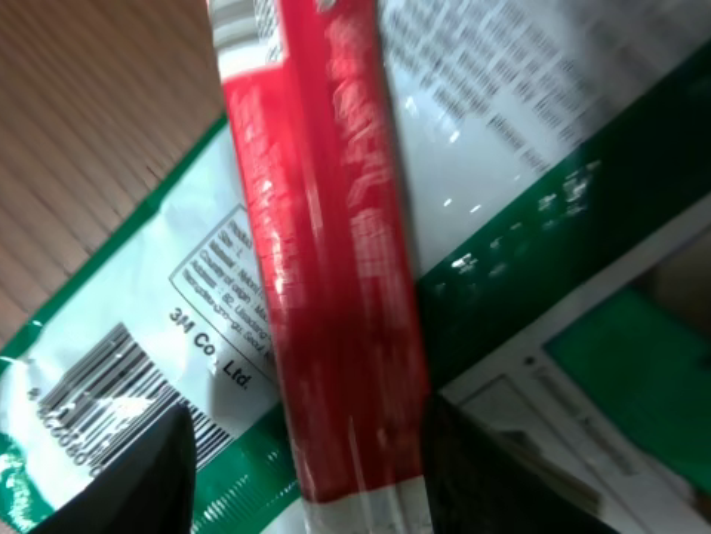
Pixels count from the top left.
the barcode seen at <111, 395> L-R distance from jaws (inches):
left 1.6
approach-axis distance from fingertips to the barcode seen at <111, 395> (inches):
0.6
